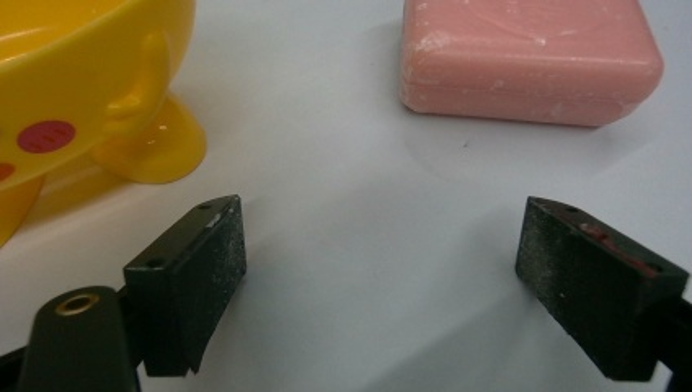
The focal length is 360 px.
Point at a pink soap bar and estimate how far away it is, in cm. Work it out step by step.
Pixel: (527, 57)
Edge pixels: (400, 63), (663, 63)
Apparent span = 663 - 400 = 263 px
Real span ≈ 7.6 cm
Distance from the camera = focal length × real span / apparent span = 360 × 7.6 / 263 = 10.4 cm
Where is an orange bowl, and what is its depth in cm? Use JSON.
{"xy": [77, 90], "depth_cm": 7.0}
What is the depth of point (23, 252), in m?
0.103
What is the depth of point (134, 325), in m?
0.060
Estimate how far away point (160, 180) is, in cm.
11.1
